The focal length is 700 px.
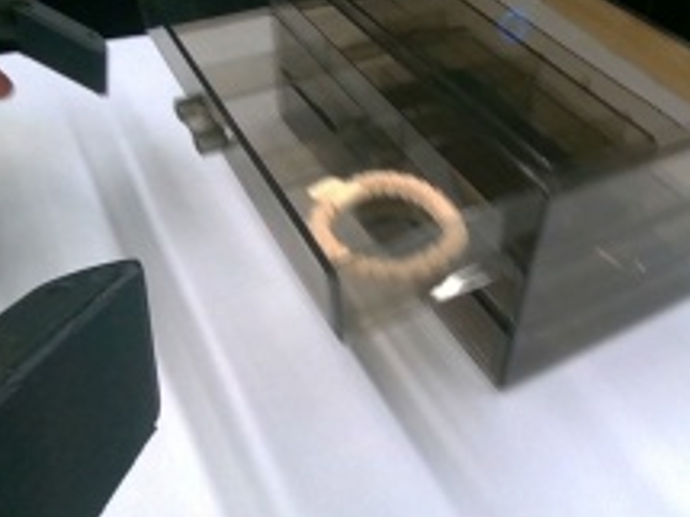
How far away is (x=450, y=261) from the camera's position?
0.224 m

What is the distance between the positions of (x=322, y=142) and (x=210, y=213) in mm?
70

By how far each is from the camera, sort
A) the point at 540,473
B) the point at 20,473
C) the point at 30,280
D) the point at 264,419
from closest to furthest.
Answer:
the point at 20,473, the point at 540,473, the point at 264,419, the point at 30,280

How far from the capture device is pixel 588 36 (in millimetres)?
337

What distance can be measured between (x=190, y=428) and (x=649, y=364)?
7.57 inches

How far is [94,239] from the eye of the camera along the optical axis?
357mm

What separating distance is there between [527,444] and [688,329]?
0.105 m

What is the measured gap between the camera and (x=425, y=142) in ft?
0.907

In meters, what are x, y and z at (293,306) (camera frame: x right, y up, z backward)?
(-0.022, -0.022, -0.322)

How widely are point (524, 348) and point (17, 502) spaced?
22.7 centimetres

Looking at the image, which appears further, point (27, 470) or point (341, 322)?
point (341, 322)

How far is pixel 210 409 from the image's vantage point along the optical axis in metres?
0.283

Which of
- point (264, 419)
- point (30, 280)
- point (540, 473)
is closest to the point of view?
point (540, 473)

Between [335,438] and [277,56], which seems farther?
[277,56]

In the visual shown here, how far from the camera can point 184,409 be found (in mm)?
283

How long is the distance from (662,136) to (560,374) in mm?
110

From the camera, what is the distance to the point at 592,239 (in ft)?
0.793

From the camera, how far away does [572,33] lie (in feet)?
1.134

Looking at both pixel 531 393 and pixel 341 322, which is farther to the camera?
pixel 531 393

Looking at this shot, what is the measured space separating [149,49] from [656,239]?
1.233 feet

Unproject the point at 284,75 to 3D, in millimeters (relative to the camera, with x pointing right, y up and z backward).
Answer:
(-33, 104, -399)

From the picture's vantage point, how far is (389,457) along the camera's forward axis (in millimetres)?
264

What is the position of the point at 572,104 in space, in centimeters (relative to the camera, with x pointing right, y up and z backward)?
(12.0, 8.1, -35.4)
